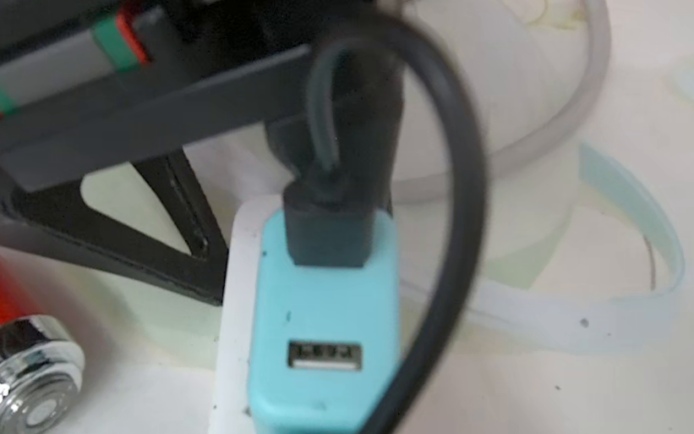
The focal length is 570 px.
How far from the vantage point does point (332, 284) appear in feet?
0.311

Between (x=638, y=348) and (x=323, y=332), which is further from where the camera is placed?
(x=638, y=348)

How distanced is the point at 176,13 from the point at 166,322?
10.8 centimetres

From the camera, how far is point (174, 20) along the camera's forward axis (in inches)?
3.14

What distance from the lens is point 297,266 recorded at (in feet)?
0.314

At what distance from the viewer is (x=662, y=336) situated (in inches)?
7.10

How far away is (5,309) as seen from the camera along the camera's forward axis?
13.8 cm

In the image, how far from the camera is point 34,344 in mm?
135

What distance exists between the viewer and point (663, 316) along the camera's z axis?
0.184m

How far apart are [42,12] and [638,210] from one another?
7.49 inches

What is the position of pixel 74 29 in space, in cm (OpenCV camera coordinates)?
(-3.8, -2.4, 8.0)

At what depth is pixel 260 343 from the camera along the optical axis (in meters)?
0.088

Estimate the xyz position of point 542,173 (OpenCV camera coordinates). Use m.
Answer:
(0.067, -0.012, 0.209)

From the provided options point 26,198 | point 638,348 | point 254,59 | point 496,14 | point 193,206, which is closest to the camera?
point 254,59

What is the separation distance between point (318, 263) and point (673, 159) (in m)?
0.174

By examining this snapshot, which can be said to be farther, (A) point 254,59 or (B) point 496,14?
(B) point 496,14

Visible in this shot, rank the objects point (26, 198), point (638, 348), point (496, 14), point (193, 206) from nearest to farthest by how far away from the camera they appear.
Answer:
point (26, 198) → point (193, 206) → point (638, 348) → point (496, 14)

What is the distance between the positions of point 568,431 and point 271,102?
0.423ft

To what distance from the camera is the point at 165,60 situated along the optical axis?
0.270 feet

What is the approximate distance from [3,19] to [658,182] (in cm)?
20.5

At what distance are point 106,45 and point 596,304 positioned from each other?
16.0 cm

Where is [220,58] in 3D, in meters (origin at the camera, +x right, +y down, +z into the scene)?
(-0.019, -0.021, 0.085)

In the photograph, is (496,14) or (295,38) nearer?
(295,38)
